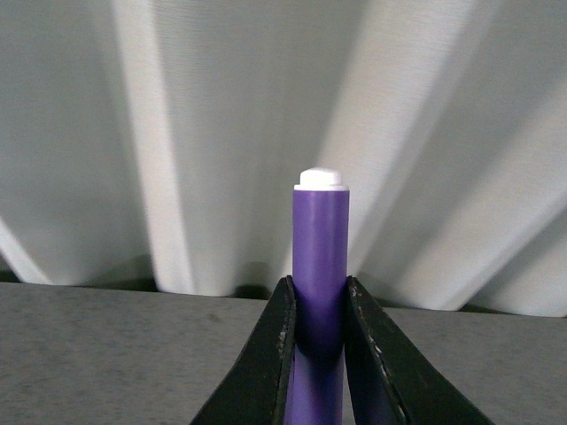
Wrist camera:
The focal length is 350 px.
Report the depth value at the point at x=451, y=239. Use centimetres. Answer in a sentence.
Looking through the camera, the point at x=451, y=239 is about 37.2 centimetres away.

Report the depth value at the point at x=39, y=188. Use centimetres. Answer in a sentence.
In this image, the depth of the point at x=39, y=188 is roughly 28.9 centimetres.

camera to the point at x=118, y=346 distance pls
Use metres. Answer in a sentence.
Measured from the camera, the point at x=118, y=346 is 0.339 metres away.

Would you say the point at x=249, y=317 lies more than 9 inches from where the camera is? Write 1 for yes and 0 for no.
1

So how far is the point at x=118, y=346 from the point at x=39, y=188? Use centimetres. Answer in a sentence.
The distance of the point at x=118, y=346 from the point at x=39, y=188 is about 16.3 centimetres.

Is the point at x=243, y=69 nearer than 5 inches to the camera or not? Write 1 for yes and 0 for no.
0

